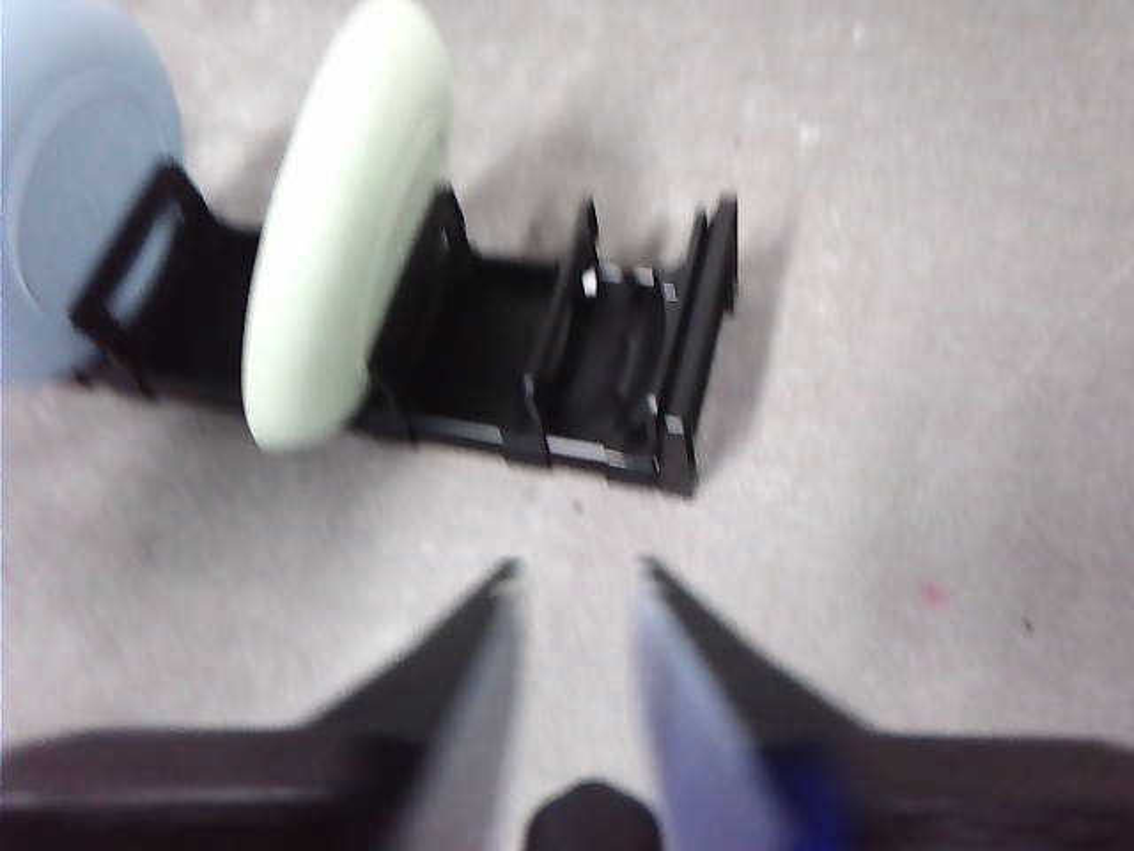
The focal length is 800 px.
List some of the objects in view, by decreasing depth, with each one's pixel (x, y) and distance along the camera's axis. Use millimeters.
1. black dish rack: [578, 359]; 406 mm
2. light blue plate: [89, 105]; 357 mm
3. light green plate: [360, 174]; 261 mm

